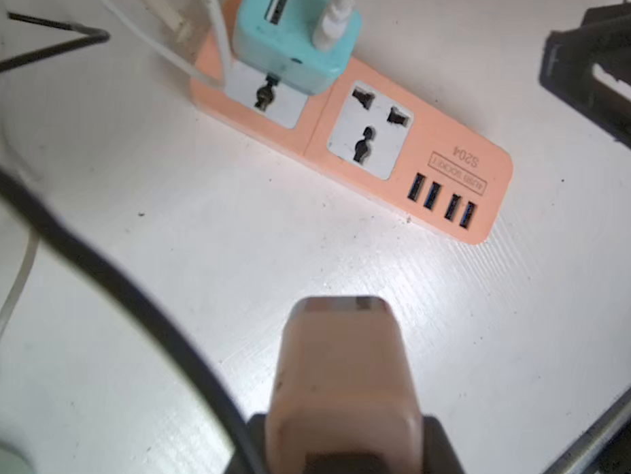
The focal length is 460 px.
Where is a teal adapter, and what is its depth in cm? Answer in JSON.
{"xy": [282, 5], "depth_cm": 15.3}
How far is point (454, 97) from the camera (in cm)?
25.3
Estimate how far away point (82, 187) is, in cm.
20.4
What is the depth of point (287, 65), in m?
0.17
